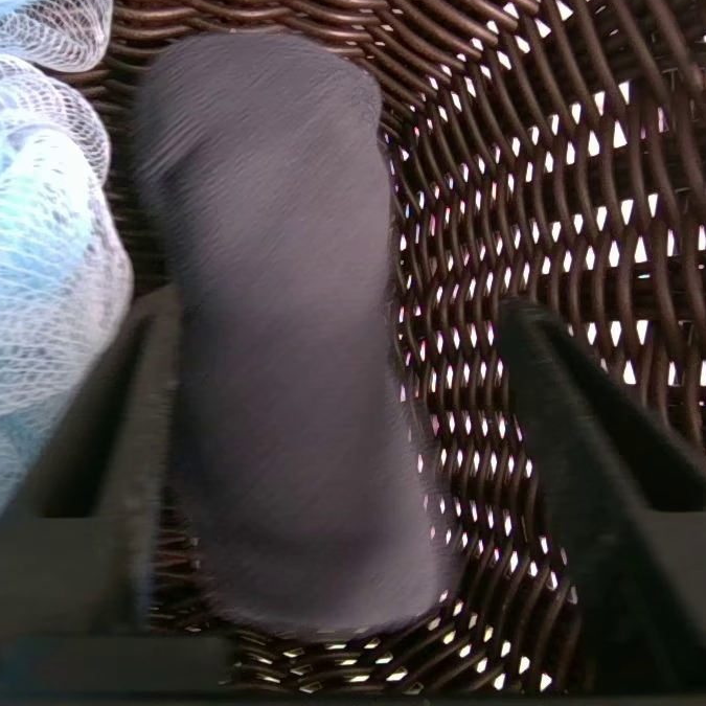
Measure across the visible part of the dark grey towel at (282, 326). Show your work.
Real size: about 12.7 cm
Endpoints: (238, 35), (329, 636)
Apparent size = sqrt((329 - 238)^2 + (636 - 35)^2) = 608 px
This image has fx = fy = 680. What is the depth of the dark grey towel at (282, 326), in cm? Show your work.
Depth = focal length * real size / apparent size = 680 * 12.7 / 608 = 14.2 cm
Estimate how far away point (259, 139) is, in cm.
13.7
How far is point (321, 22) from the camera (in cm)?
16.0
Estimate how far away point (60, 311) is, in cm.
8.8
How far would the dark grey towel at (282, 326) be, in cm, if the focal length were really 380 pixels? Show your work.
Depth = focal length * real size / apparent size = 380 * 12.7 / 608 = 7.9 cm
